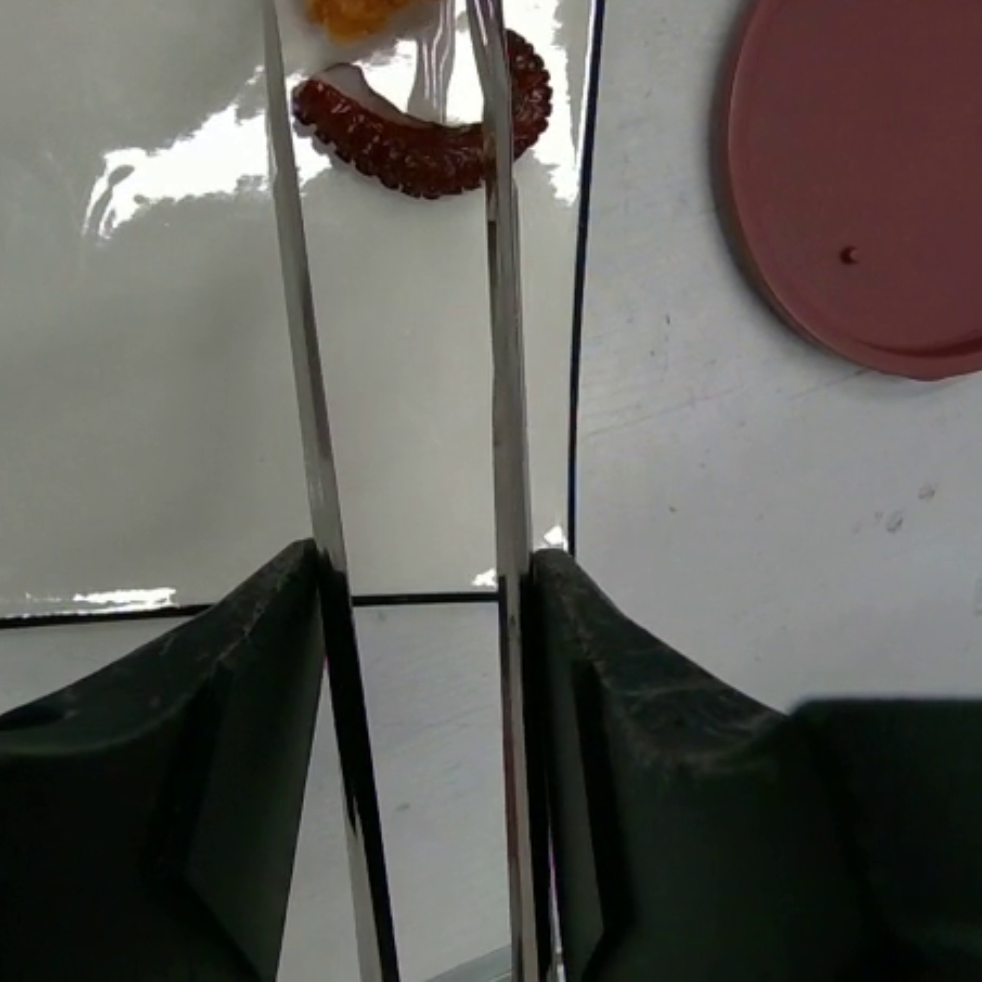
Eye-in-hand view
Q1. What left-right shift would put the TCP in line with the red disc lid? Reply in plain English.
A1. 14.8 centimetres right to line up with the red disc lid.

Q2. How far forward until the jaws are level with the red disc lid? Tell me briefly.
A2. 16.0 centimetres ahead.

